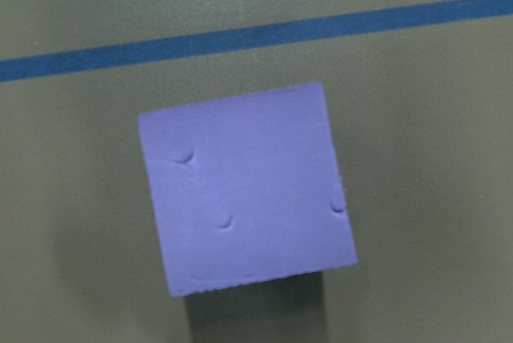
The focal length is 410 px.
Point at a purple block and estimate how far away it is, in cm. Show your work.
Location: (247, 194)
Opposite edges: (154, 206), (338, 172)
Size in pixels = sqrt((338 - 154)^2 + (206 - 172)^2) = 187 px
True size ≈ 6.0 cm
Depth = focal length * true size / size in pixels = 410 * 6.0 / 187 = 13.2 cm
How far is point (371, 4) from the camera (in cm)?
19.2
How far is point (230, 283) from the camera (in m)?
0.131
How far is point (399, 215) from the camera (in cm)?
19.2
